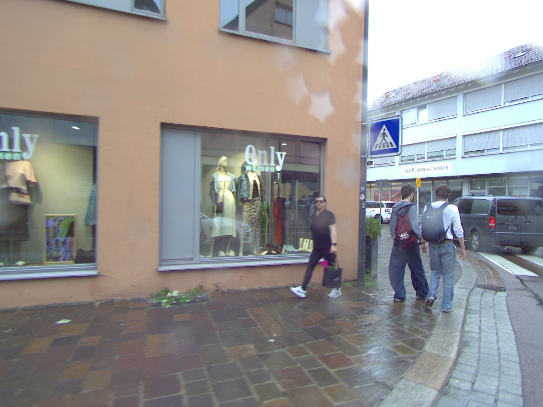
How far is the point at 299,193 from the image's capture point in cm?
736

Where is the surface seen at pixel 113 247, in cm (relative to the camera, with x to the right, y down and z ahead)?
(-237, 64, 502)

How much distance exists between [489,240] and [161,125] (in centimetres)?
1064

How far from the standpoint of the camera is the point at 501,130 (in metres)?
20.4

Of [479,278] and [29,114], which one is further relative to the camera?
[479,278]

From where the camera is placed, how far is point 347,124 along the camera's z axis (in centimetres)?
641

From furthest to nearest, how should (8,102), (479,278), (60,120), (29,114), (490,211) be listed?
(490,211)
(479,278)
(60,120)
(29,114)
(8,102)

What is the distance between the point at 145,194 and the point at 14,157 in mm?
2051

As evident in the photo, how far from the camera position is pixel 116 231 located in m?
5.04

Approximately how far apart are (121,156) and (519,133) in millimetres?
22487

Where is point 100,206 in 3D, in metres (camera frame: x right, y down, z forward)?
(-2.52, 0.04, 4.96)

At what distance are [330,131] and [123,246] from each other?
4.05m

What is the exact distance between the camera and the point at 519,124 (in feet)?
64.0

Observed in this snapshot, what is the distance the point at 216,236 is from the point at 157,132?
7.08ft

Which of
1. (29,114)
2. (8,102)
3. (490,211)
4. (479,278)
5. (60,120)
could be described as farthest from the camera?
(490,211)

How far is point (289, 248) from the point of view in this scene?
643cm

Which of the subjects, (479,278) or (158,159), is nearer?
(158,159)

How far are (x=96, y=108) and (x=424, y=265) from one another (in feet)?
17.6

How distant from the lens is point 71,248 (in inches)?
209

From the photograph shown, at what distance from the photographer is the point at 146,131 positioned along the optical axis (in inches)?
202

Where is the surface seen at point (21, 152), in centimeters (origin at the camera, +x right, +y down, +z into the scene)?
(-351, -69, 471)

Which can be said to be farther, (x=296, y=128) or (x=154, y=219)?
(x=296, y=128)

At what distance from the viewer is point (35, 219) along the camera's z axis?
5.38 m
